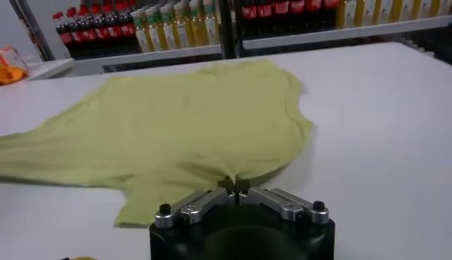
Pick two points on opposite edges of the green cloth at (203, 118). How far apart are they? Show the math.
Real size ≈ 46.2 cm
Edges: (53, 183), (297, 79)
Apparent size = √((297 − 53)² + (183 − 79)²) = 265 px
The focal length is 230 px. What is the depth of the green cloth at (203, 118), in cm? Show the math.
Depth = focal length × real size / apparent size = 230 × 46.2 / 265 = 40.1 cm
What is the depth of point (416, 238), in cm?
20.3
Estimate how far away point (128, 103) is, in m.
0.516
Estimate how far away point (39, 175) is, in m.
0.342
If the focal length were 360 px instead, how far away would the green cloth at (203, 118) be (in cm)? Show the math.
Depth = focal length × real size / apparent size = 360 × 46.2 / 265 = 62.8 cm
